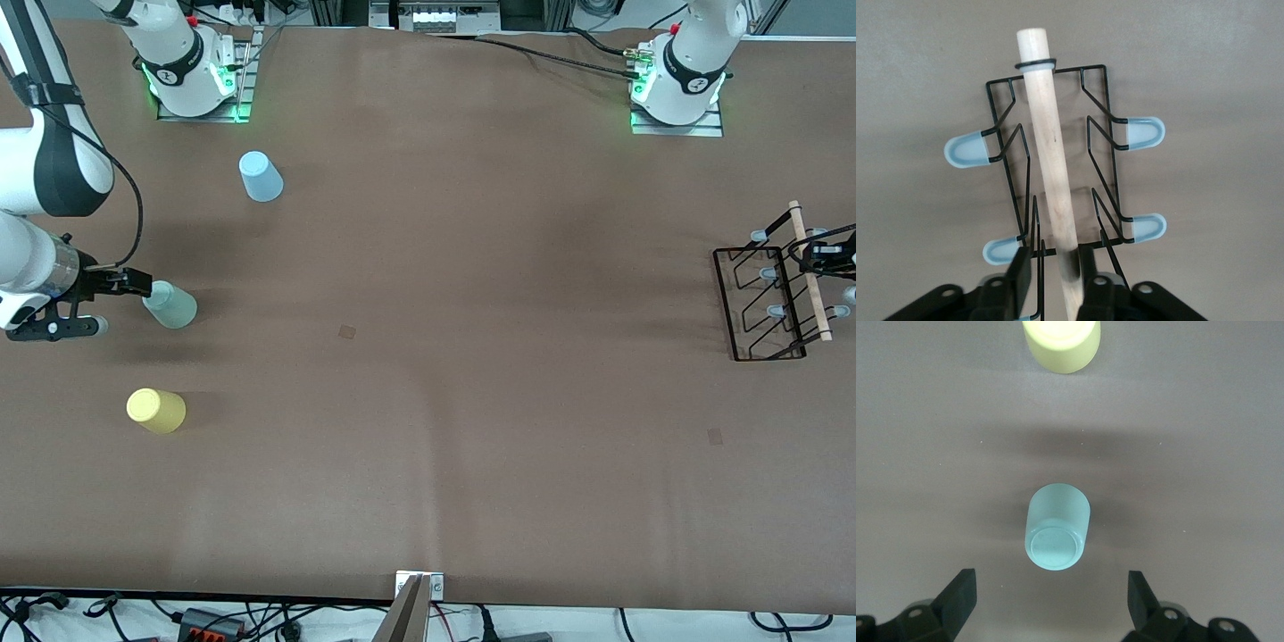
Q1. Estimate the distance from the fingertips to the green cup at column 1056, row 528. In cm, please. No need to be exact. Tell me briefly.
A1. 8 centimetres from the fingertips.

